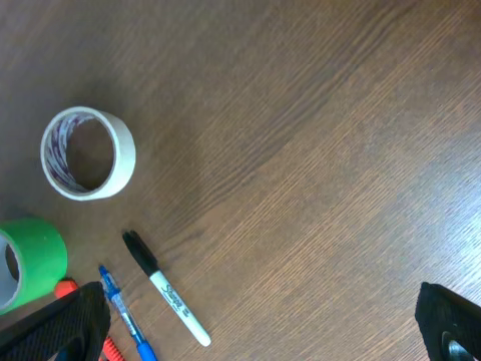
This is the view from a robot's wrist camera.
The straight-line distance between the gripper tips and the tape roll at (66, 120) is 12.4 inches.
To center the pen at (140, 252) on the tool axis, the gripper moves 5.0 inches left and 5.1 inches down.
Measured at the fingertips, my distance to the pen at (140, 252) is 10.4 inches.
